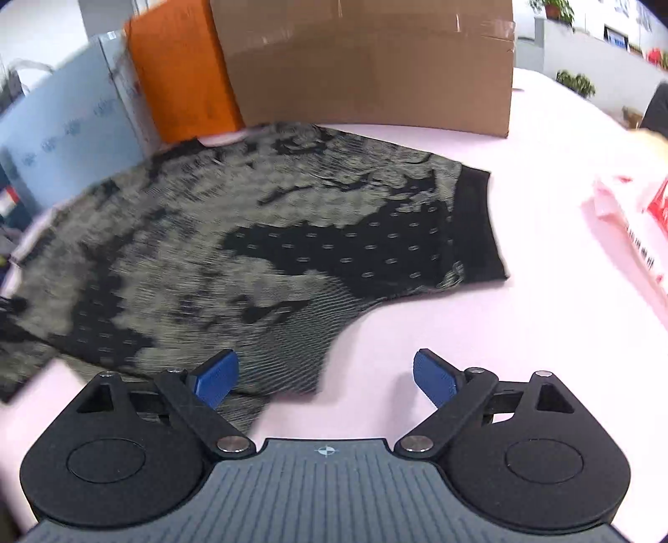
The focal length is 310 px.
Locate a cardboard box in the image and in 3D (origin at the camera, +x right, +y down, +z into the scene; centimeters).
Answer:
[368, 63], at (6.0, -28.1, 33.7)

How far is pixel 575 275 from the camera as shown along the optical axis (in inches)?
6.86

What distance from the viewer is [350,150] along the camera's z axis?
0.339m

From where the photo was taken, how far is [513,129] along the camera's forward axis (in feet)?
1.124

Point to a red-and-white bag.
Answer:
(651, 226)

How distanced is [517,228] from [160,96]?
0.596m

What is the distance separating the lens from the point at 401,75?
335 millimetres

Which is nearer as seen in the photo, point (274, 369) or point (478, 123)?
point (274, 369)

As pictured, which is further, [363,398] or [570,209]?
[570,209]

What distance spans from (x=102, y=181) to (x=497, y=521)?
649mm

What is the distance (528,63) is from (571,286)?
304.4 centimetres

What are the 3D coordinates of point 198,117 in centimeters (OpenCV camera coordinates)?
(-22.0, -28.9, 48.1)

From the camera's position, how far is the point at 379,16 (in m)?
0.276

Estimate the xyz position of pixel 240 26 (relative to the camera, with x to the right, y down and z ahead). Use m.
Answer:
(-0.118, -0.368, 0.338)

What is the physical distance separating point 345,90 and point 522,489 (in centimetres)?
45.3

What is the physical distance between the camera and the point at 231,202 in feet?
0.988

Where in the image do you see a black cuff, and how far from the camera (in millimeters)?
[476,222], 224 millimeters

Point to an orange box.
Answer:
(184, 71)

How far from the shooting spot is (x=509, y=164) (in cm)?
28.1

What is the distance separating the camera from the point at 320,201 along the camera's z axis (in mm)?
275

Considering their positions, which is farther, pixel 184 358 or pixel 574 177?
pixel 574 177
